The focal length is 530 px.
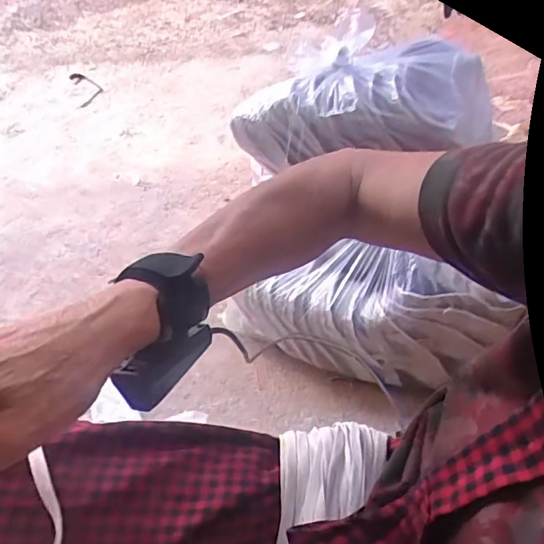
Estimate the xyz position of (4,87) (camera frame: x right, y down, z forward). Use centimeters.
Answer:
(-116.0, -80.0, 228.5)

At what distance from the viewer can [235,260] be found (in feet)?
1.075

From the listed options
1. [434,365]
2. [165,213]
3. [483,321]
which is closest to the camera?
[483,321]

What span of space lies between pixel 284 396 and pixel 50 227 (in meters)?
0.902

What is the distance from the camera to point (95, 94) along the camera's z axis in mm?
2128

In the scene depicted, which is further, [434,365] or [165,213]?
[165,213]

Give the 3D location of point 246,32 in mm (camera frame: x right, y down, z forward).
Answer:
(-117, -1094, 2404)

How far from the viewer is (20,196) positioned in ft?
5.324

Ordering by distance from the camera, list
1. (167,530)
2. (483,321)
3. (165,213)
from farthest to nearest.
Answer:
(165,213) → (483,321) → (167,530)

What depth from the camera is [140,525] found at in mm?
330

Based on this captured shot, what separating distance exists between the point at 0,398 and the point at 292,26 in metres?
2.637

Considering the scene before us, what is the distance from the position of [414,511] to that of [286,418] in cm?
64.2

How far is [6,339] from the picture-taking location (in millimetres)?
258

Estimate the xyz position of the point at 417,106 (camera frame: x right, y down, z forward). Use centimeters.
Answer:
(22.9, -26.0, 82.6)

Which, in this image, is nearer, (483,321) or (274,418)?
(483,321)

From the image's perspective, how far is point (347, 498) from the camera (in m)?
0.354

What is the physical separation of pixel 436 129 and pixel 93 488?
0.727 metres

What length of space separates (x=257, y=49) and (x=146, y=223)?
49.30 inches

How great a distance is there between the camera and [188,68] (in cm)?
225.8

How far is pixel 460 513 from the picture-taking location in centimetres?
25.7

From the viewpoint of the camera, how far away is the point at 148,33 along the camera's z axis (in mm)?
2616

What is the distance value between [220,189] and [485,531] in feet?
4.506

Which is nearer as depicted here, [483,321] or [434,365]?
[483,321]
